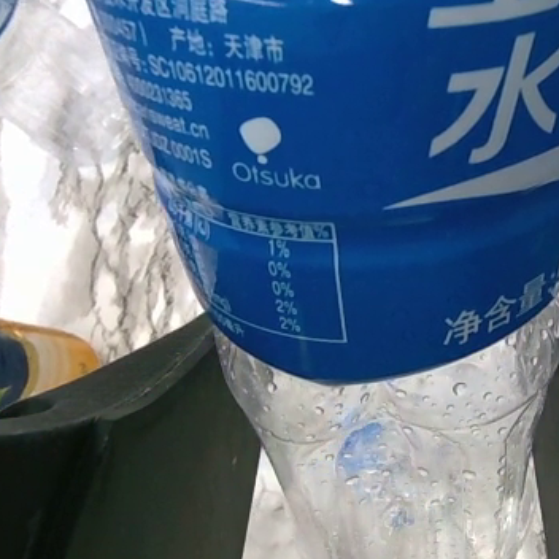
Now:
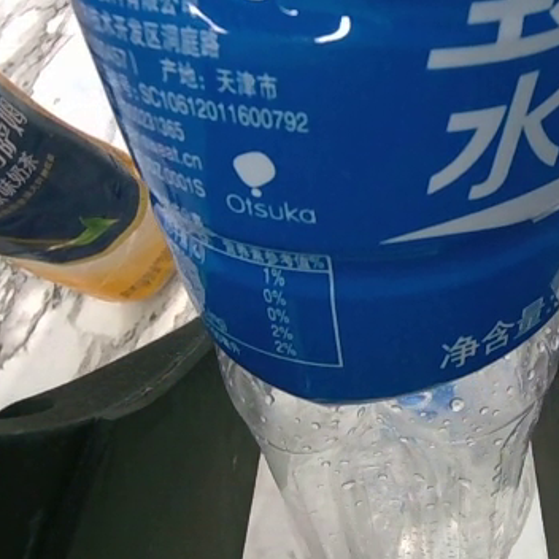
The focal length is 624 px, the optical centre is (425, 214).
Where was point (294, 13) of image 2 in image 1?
moved
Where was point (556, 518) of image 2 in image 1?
on the gripper
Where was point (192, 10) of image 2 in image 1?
moved
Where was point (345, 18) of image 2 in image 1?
moved
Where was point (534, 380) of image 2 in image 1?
moved
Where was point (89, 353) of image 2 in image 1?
hidden
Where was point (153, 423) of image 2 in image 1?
on the gripper
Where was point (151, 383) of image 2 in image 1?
on the gripper
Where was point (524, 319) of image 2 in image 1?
on the gripper
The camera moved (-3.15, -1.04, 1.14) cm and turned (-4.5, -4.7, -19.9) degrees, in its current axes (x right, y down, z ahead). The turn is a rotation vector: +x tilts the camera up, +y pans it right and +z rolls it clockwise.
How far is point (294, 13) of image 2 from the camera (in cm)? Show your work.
In image 1: it moved, so can't triangulate
Depth ≈ 4.8 cm
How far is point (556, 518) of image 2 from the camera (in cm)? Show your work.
In image 1: it moves with the camera, so can't triangulate
Depth ≈ 10.8 cm
